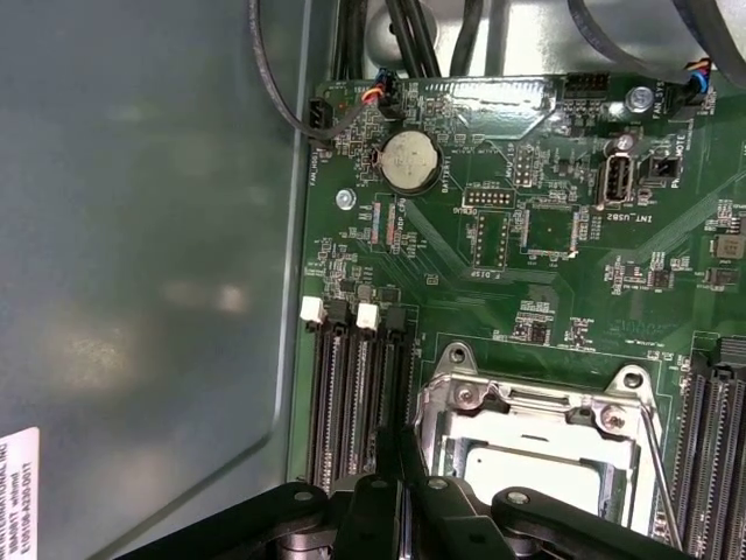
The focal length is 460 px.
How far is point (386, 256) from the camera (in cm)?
16.8
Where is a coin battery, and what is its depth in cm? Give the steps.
Position in the image: (410, 159)
Opposite edges: (396, 134), (425, 191)
Size in the image = √((425 - 396)² + (191 - 134)²) = 64 px
True size ≈ 2.2 cm
Depth = focal length × true size / size in the image = 460 × 2.2 / 64 = 15.8 cm
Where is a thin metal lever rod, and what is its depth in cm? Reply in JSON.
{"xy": [661, 480], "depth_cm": 14.2}
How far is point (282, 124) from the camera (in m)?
0.160
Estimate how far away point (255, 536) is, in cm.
8.7
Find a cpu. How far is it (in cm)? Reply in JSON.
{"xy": [542, 461], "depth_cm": 14.8}
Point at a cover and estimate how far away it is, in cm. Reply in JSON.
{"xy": [525, 411], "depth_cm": 15.0}
